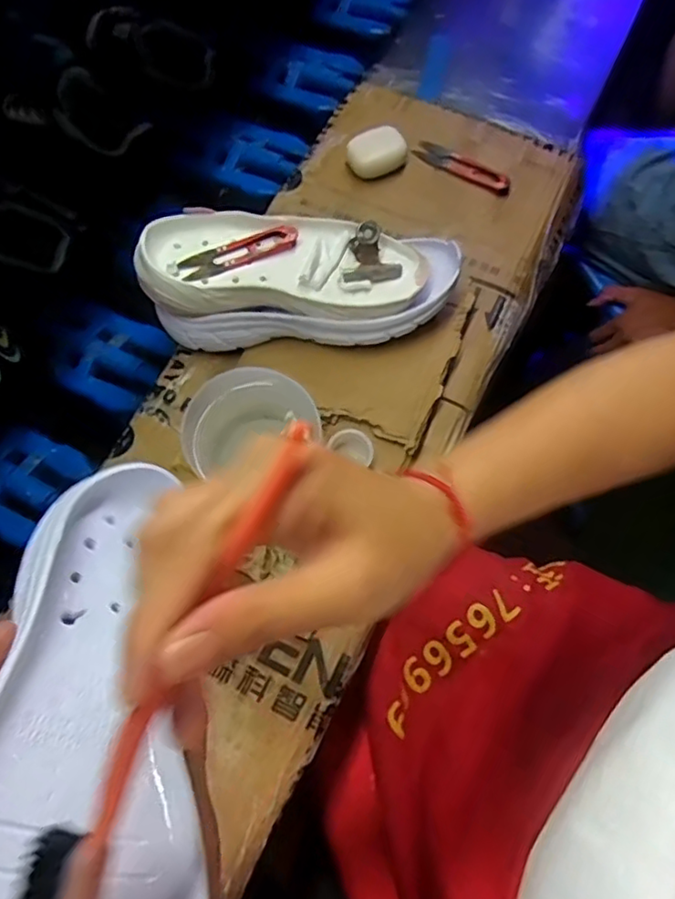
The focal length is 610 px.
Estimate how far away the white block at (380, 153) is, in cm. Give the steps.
Opposite edges: (346, 152), (407, 152)
Actual size: about 6.0 cm
Size in pixels = 407 - 346 = 61 px
Distance = focal length * actual size / size in pixels = 610 * 6.0 / 61 = 60.0 cm
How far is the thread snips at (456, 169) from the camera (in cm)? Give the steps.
Opposite edges: (413, 149), (509, 192)
Actual size: about 10.4 cm
Size in pixels = sqrt((509 - 413)^2 + (192 - 149)^2) = 105 px
Distance = focal length * actual size / size in pixels = 610 * 10.4 / 105 = 60.4 cm
